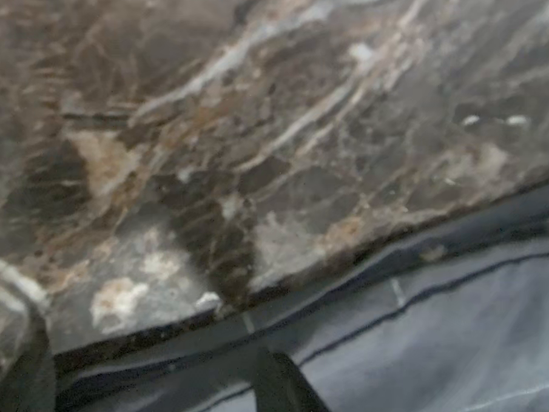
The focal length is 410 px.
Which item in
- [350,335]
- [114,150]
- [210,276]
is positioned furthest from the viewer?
[350,335]

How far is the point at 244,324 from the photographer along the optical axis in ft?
0.37

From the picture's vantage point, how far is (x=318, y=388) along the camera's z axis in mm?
131

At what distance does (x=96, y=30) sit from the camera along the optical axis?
0.203ft

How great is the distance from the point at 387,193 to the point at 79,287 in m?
0.07

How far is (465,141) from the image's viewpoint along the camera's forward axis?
0.11 meters

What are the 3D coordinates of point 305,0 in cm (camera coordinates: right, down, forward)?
(0.5, -3.5, 7.4)

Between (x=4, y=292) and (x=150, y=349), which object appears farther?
(x=150, y=349)

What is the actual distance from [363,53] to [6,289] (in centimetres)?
8.8

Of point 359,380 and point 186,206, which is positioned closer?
point 186,206

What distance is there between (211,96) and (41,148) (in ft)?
0.11

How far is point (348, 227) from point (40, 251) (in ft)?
0.23

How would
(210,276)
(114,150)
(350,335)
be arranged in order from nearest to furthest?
(114,150) < (210,276) < (350,335)

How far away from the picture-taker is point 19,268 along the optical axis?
79 mm

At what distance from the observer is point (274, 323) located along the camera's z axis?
4.49 inches

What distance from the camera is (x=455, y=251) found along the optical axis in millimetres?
126

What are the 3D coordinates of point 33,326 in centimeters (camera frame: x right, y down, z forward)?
(-5.6, 2.7, 8.9)

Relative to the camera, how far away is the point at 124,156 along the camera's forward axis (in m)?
0.08

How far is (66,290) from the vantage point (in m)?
0.09

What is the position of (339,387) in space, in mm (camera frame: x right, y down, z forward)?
(16, 47, 134)

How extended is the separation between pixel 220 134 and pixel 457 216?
6.8cm

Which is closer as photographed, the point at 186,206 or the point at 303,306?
the point at 186,206
